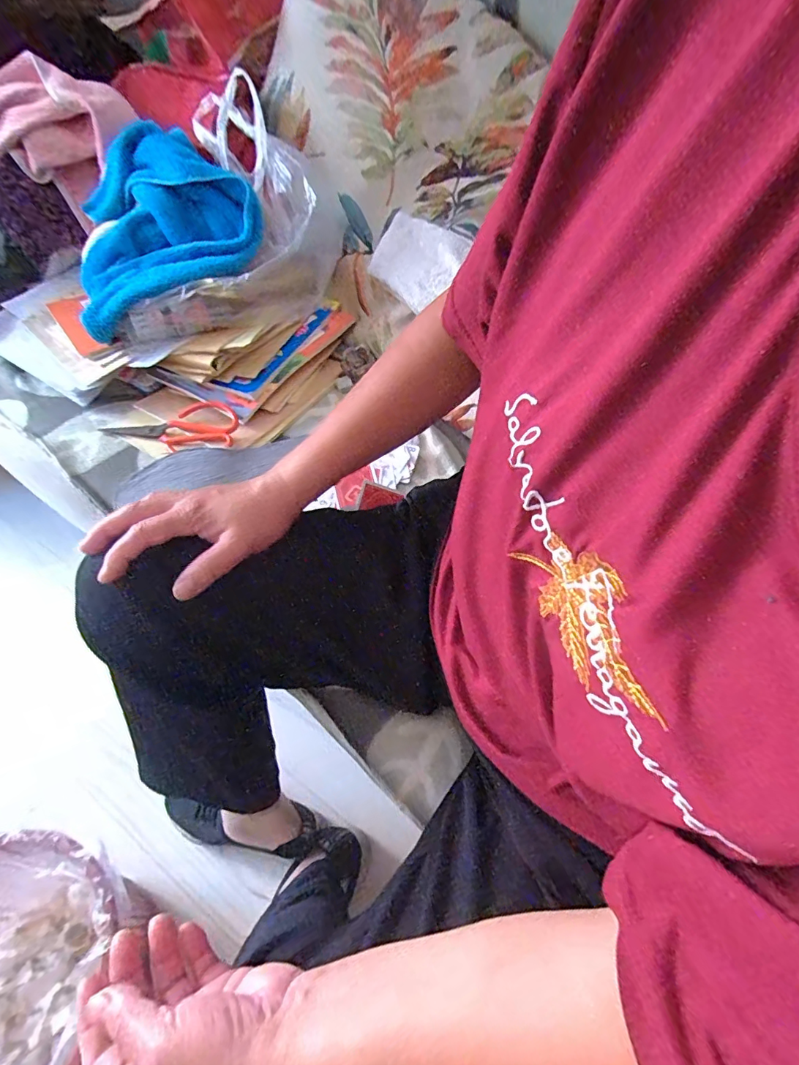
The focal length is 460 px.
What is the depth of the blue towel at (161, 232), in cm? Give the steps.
Edge pixels: (119, 133), (118, 338)
True span across the line of sight ≈ 26.7 cm
Apparent span = sqrt((119 - 118)^2 + (338 - 133)^2) = 205 px
Distance from the camera = focal length * true span / apparent span = 460 * 26.7 / 205 = 59.9 cm
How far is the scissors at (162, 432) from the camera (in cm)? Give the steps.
Edge pixels: (100, 430), (239, 419)
True span across the line of sight ≈ 17.8 cm
Apparent span = sqrt((239 - 100)^2 + (430 - 419)^2) = 139 px
Distance from the camera = focal length * true span / apparent span = 460 * 17.8 / 139 = 58.9 cm
